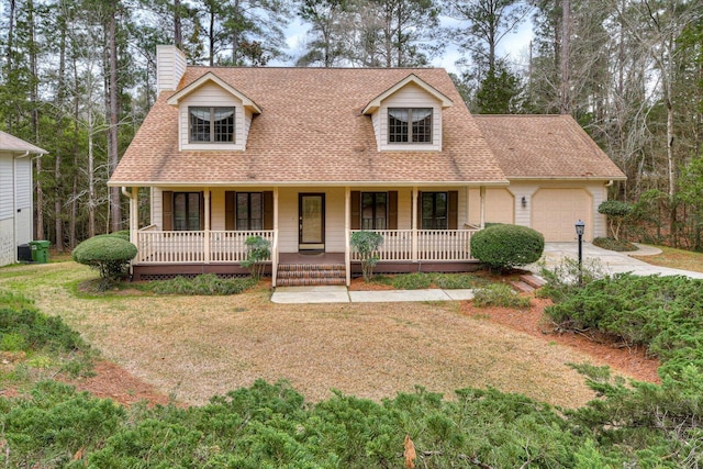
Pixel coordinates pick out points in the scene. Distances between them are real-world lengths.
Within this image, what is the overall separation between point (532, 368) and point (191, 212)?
36.5 ft

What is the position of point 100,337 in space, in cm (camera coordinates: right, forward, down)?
(-433, 827, 178)

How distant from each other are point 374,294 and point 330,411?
837 centimetres

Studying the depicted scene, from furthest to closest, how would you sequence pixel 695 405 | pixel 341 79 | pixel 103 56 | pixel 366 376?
pixel 103 56 → pixel 341 79 → pixel 366 376 → pixel 695 405

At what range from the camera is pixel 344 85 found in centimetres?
1803

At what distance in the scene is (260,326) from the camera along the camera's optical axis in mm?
8992

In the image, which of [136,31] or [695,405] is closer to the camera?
[695,405]

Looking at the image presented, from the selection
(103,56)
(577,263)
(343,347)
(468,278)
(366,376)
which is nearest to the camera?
(366,376)

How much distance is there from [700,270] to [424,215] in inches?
316

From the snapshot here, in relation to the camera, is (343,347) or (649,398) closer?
(649,398)

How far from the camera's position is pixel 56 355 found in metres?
6.77

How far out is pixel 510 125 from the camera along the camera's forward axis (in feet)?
70.4

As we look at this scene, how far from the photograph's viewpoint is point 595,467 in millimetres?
2332

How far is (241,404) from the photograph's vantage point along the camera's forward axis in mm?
3834

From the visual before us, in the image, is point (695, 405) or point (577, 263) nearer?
point (695, 405)

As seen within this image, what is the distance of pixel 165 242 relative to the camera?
526 inches

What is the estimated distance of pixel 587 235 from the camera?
64.6 ft

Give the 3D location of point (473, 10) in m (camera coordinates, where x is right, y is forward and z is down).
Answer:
(7.12, 27.86, -13.03)

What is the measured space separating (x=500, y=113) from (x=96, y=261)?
22.2 m

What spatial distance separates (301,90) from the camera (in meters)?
17.6

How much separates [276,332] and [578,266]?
249 inches

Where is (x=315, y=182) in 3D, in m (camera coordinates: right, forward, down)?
(-0.99, 13.26, -1.43)

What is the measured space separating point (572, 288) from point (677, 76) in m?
19.7
